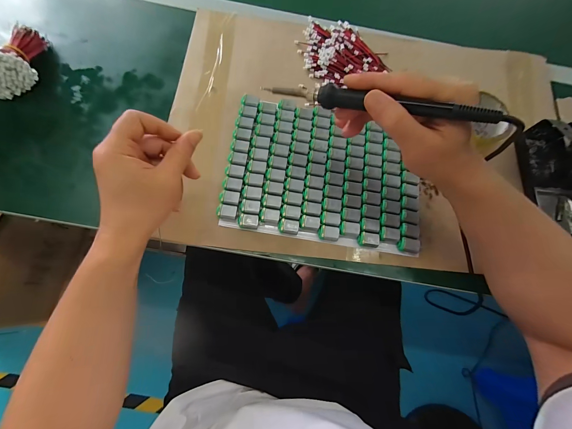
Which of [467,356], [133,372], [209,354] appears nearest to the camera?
[209,354]

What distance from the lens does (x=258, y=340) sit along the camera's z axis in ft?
1.70

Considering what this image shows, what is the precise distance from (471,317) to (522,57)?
37.51 inches

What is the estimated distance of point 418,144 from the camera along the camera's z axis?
0.21 metres

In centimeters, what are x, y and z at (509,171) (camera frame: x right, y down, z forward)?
(35.9, -6.9, 40.4)

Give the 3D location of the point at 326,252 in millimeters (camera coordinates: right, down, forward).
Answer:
(54, 51, 341)

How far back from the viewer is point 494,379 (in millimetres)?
968

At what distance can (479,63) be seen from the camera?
0.47m

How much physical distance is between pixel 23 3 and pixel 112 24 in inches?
5.66

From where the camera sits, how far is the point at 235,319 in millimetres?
532

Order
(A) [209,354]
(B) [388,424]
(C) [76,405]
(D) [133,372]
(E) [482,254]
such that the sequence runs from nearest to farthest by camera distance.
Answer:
(C) [76,405], (E) [482,254], (B) [388,424], (A) [209,354], (D) [133,372]

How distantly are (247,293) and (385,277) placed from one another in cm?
32.5

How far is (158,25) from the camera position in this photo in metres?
0.43

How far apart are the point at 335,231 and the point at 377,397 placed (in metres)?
0.33

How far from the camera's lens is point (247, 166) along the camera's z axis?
0.35 metres

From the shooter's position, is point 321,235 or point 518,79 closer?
point 321,235

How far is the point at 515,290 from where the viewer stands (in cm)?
27.4

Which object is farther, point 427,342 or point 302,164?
point 427,342

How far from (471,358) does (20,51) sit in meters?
1.56

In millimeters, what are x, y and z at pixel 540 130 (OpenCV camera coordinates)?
(396, -130, 391)

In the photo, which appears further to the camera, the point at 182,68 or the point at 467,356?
the point at 467,356

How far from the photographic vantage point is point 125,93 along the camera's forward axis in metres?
0.39

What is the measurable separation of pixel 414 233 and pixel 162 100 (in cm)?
42.0
